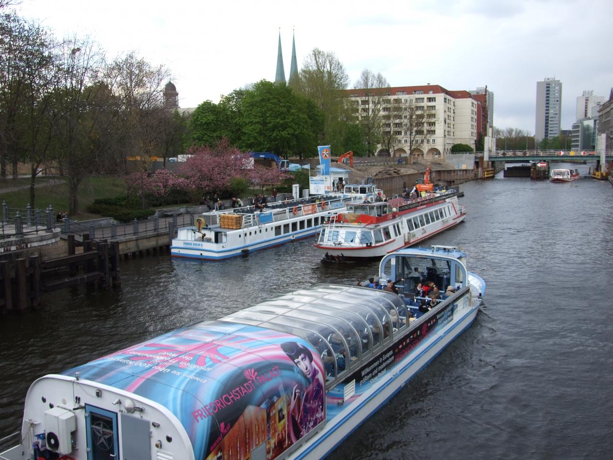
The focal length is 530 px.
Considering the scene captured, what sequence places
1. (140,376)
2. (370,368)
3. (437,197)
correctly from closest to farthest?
(140,376), (370,368), (437,197)

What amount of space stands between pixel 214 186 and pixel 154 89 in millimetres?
13816

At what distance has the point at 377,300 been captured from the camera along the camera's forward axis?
15.5 meters

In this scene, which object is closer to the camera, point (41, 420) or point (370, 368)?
point (41, 420)

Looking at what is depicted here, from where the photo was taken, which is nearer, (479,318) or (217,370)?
(217,370)

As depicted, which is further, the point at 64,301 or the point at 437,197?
the point at 437,197

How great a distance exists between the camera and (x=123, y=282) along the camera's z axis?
1216 inches

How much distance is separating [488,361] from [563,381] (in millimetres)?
2556

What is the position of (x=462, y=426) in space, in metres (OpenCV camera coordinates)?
(4.43, 5.58, 15.19)

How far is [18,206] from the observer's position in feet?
144

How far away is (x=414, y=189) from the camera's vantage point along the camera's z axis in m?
52.8

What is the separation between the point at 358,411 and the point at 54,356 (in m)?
12.2

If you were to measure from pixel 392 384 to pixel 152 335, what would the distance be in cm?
1084

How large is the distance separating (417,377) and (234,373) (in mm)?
9874

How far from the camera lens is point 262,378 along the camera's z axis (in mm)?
10039

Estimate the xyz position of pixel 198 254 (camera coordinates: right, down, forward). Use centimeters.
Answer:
(-750, 168, 3716)

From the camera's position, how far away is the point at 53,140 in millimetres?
44625

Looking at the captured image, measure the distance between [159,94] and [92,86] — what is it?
48.0 ft

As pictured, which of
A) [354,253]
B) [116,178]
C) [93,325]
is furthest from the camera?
[116,178]

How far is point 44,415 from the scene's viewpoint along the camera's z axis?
973 centimetres

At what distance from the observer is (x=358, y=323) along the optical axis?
1405cm

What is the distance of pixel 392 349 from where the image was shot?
1572 cm

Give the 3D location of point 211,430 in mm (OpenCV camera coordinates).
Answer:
(-1564, 3297, 8797)
